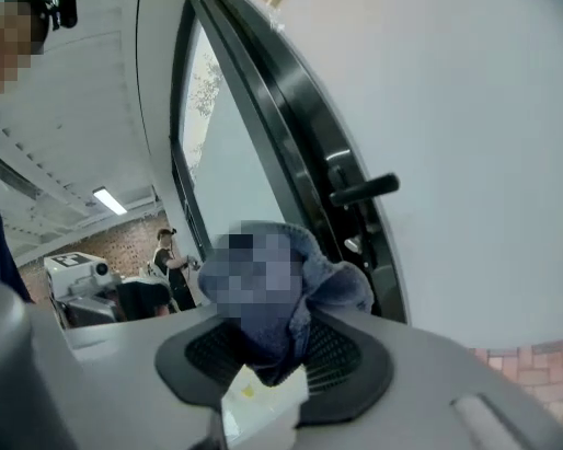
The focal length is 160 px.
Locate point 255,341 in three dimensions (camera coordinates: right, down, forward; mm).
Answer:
(-14, 66, 83)

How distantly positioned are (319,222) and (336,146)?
14.5cm

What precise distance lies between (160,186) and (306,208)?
3.110 metres

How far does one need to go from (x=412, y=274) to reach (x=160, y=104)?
7.217ft

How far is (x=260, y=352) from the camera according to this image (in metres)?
0.083

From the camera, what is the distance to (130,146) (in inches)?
59.56

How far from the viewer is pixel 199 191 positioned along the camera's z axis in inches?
57.20

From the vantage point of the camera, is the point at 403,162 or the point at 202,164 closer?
the point at 403,162

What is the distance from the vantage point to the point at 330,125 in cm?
25.9

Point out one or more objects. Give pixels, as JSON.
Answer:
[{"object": "handle", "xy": [364, 189]}, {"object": "cloth", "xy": [337, 285]}]

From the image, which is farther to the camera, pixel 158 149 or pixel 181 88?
pixel 158 149

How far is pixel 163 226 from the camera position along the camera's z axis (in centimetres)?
332.6

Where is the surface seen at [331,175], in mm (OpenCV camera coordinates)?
(91, -89, 287)

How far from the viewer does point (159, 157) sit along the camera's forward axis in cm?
199.5

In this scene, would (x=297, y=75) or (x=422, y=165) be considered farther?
(x=297, y=75)

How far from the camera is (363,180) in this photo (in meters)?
0.257

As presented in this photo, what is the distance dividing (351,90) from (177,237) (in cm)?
289.3

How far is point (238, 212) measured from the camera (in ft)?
2.827
